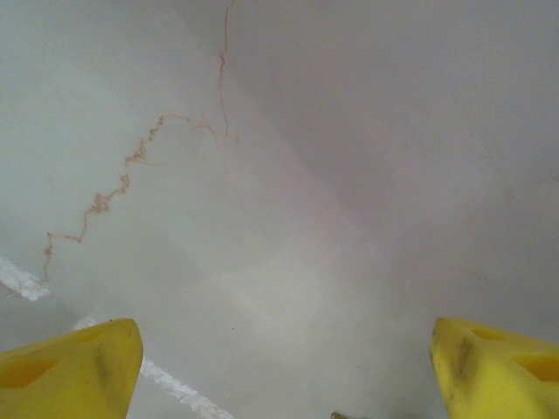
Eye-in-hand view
Query: Distance of the spot at (210, 76) from the lens in millimetres?
Result: Looks like 133 mm.
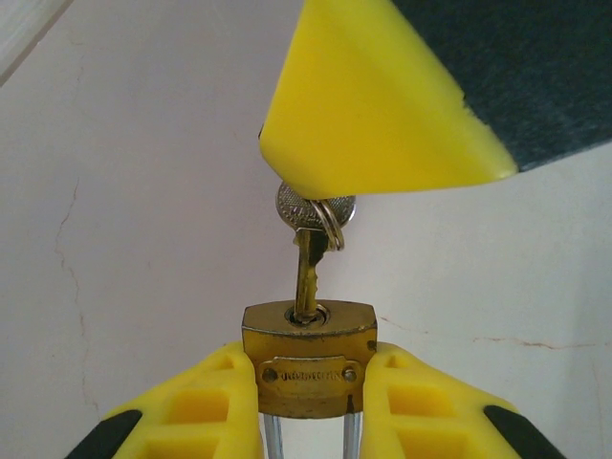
Query: Distance of the spot at (129, 29) from the lens in millimetres?
Result: Looks like 428 mm.
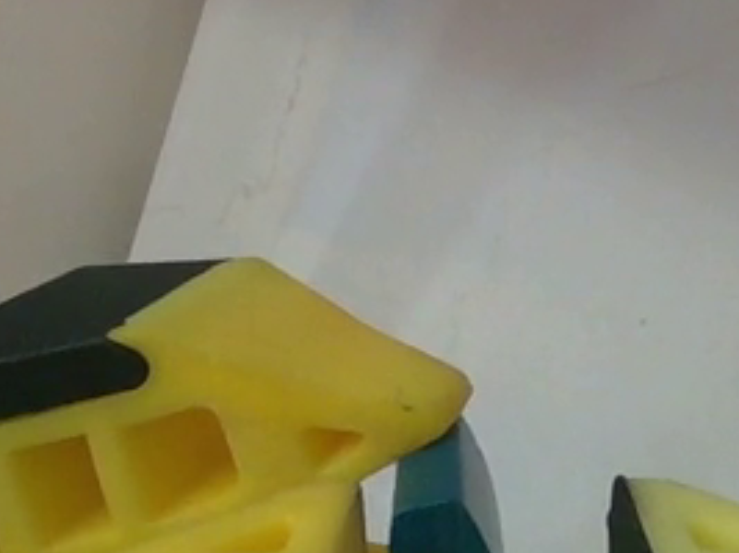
Query: Distance of the spot at (103, 252) from the lens in millimetres?
Result: Looks like 793 mm.
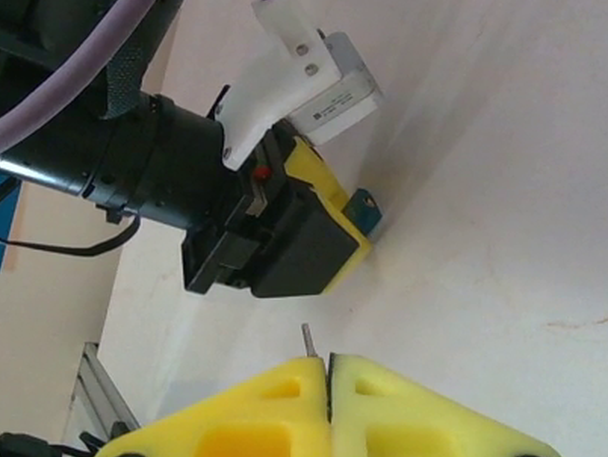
Query: Distance of the spot at (449, 168) from the lens in millimetres?
Result: Looks like 297 mm.
